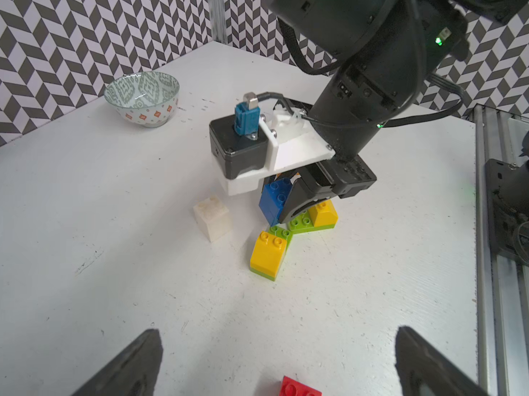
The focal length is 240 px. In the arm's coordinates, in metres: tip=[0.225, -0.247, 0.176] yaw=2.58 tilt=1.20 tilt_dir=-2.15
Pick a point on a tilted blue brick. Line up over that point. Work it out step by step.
Tilted blue brick: pixel (273, 196)
Where the gripper would land: (258, 382)
Offset right in the picture ≈ 0.014 m
Offset up in the picture ≈ 0.150 m
Picture right, in the arm's axes = (cos(yaw), sin(yaw)) = (cos(2.58), sin(2.58)) = (-0.846, 0.533)
Picture up, in the arm's axes = (-sin(yaw), cos(yaw)) = (-0.533, -0.846)
Move = offset right × picture right + offset up × picture up = 0.014 × (-0.846, 0.533) + 0.150 × (-0.533, -0.846) = (-0.092, -0.119) m
Target = tip + move = (0.225, -0.247) + (-0.092, -0.119) = (0.133, -0.366) m
Length of the move = √((-0.092)² + (-0.119)²) = 0.150 m
Lined up already (within 0.02 m)? 0.150 ≥ 0.02, so no
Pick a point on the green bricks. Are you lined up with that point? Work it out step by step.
Green bricks: pixel (301, 224)
Where the gripper would land: (258, 382)
Offset right in the picture ≈ 0.054 m
Offset up in the picture ≈ 0.153 m
Picture right, in the arm's axes = (cos(yaw), sin(yaw)) = (cos(2.58), sin(2.58)) = (-0.846, 0.533)
Picture up, in the arm's axes = (-sin(yaw), cos(yaw)) = (-0.533, -0.846)
Move = offset right × picture right + offset up × picture up = 0.054 × (-0.846, 0.533) + 0.153 × (-0.533, -0.846) = (-0.127, -0.101) m
Target = tip + move = (0.225, -0.247) + (-0.127, -0.101) = (0.098, -0.348) m
Length of the move = √((-0.127)² + (-0.101)²) = 0.162 m
Lined up (within 0.02 m)? 0.162 ≥ 0.02, so no
